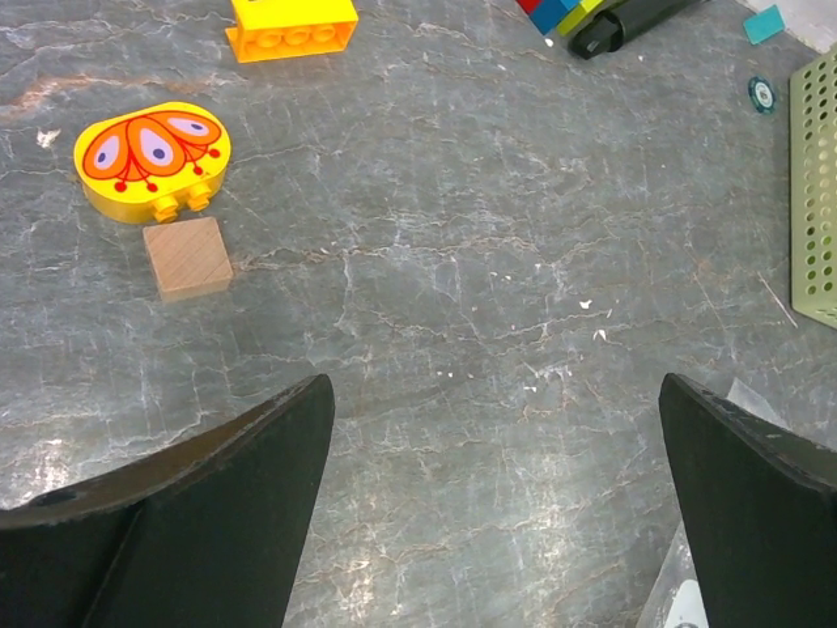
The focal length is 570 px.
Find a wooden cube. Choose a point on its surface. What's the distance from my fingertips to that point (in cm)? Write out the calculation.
Where the fingertips would meet: pixel (495, 386), depth: about 14.9 cm
Wooden cube: pixel (191, 267), depth: about 25.4 cm
Forward = object depth - fingertip depth = 25.4 - 14.9 = 10.5 cm
Right of the fingertips: about -13.9 cm
Down from the fingertips: about -4.0 cm
Total distance = sqrt(forward^2 + right^2 + down^2) = sqrt(10.5^2 + (-13.9)^2 + (-4.0)^2) = 17.9 cm
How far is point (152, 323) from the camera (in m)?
0.27
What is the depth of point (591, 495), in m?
0.38
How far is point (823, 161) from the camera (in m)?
0.54
